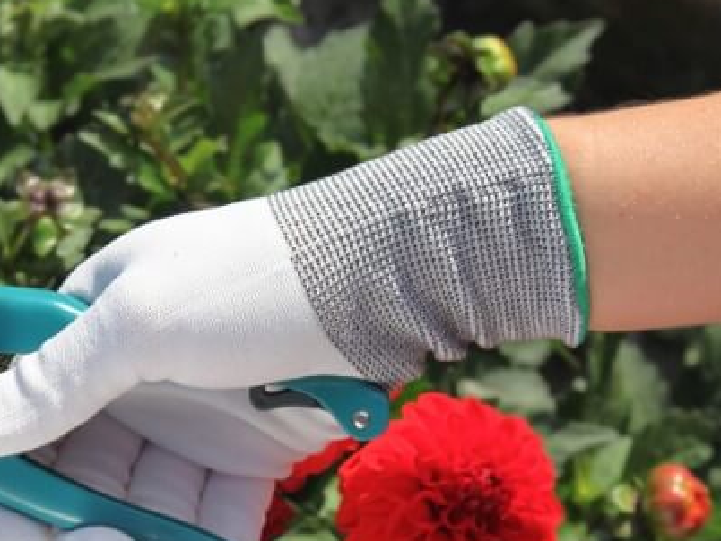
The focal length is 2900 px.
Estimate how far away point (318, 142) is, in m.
1.039
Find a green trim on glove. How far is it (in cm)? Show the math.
Pixel: (569, 230)
Endpoints: (546, 119), (587, 341)
Size in pixels = sqrt((587 - 546)^2 + (341 - 119)^2) = 226 px
Physical size: about 6.4 cm
Distance = focal length * physical size / size in pixels = 2900 * 6.4 / 226 = 82.1 cm
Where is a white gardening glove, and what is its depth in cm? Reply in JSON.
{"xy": [253, 330], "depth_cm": 83.3}
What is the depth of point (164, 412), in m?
0.881
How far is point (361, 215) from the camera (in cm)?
83.2
